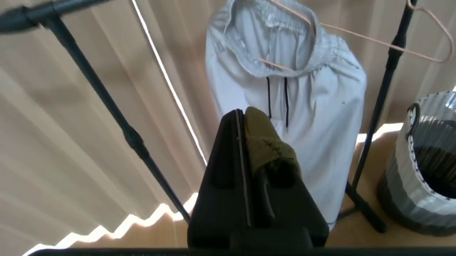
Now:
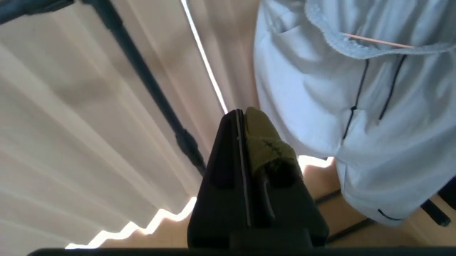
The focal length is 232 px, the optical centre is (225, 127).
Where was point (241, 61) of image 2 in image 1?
[198, 77]
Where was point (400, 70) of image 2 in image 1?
[287, 87]
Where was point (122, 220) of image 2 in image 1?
[92, 223]
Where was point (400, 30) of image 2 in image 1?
[290, 58]
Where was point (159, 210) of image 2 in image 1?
[129, 215]
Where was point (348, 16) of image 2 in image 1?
[263, 45]
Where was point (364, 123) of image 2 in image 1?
[281, 130]
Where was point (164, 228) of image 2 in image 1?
[133, 233]
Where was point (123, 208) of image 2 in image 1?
[92, 208]
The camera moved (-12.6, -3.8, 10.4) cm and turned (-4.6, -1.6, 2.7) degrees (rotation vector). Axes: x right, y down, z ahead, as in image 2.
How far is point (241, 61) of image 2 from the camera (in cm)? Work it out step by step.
In image 1: (198, 77)
Lens distortion: small
With the camera's turn undone = (198, 77) rotated by (4.6, 1.6, -2.7) degrees = (201, 59)
Shift in x = 201 − 241 = -40 px
Pixels from centre = 201 − 225 = -24 px
Depth = (focal length × move right − pixels from centre × move ahead) / shift = (232 × (-12.6) − (-24) × 10.4) / (-40) = (-2923.2 − (-249.6)) / (-40) = -2673.6 / (-40) = 66.8 cm
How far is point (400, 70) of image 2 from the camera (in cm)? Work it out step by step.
In image 1: (287, 87)
Lens distortion: small
With the camera's turn undone = (287, 87) rotated by (4.6, 1.6, -2.7) degrees = (293, 64)
Shift in x = 293 − 400 = -107 px
Pixels from centre = 293 − 225 = 68 px
Depth = (focal length × move right − pixels from centre × move ahead) / shift = (232 × (-12.6) − 68 × 10.4) / (-107) = (-2923.2 − 707.2) / (-107) = -3630.4 / (-107) = 33.9 cm
